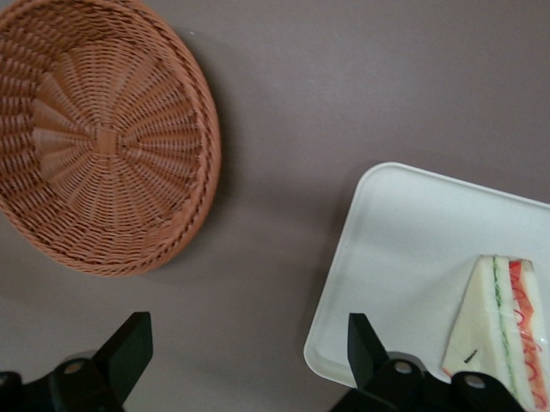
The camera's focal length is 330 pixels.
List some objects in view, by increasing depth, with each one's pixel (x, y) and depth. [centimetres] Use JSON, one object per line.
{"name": "sandwich", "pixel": [498, 330], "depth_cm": 29.9}
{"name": "white plastic tray", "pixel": [412, 239], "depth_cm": 35.3}
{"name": "brown wicker basket", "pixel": [110, 152], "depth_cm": 37.9}

